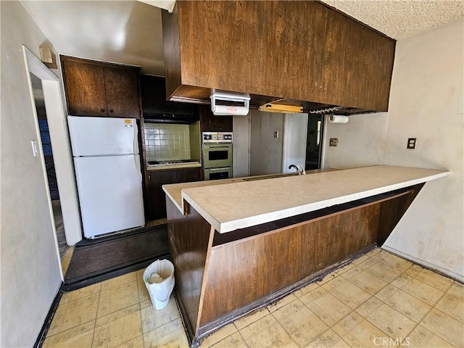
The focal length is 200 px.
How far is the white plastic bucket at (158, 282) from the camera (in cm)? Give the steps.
Edges: (158, 259), (158, 310)
True size: about 39.9 cm
Size in pixels = 310 - 259 = 51 px
Depth = focal length * true size / size in pixels = 200 * 39.9 / 51 = 156.5 cm
